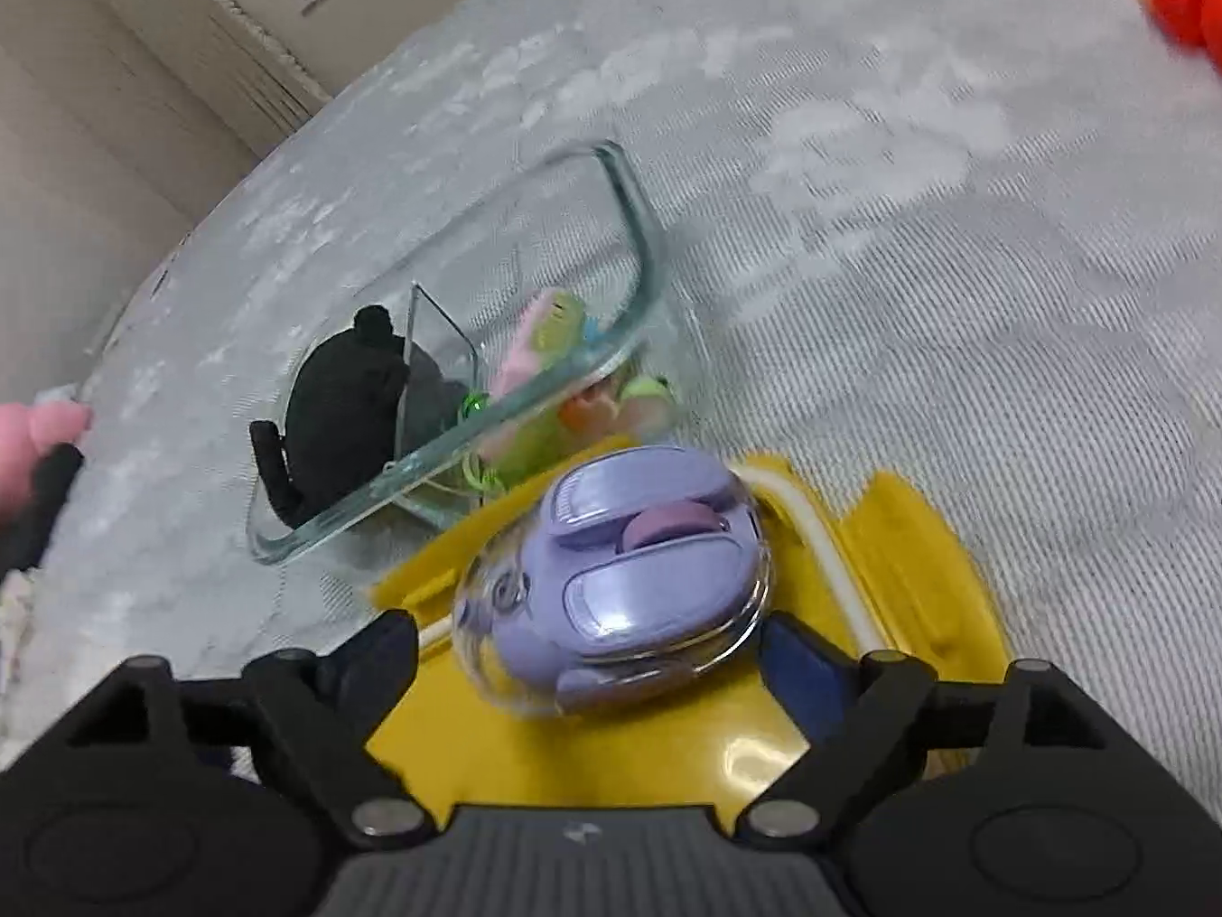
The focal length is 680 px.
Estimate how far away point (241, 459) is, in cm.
42.5
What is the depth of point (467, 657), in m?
0.180
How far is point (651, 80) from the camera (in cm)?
38.6
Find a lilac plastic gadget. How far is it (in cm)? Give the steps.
Location: (636, 578)
Endpoints: (563, 476), (653, 693)
Apparent size = sqrt((653 - 563)^2 + (693 - 476)^2) = 235 px
Real size ≈ 5.9 cm
Distance from the camera = focal length * real size / apparent size = 680 * 5.9 / 235 = 17.1 cm
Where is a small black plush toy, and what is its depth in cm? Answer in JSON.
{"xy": [349, 387], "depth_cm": 25.0}
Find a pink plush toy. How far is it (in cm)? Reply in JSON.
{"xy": [19, 435], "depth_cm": 87.2}
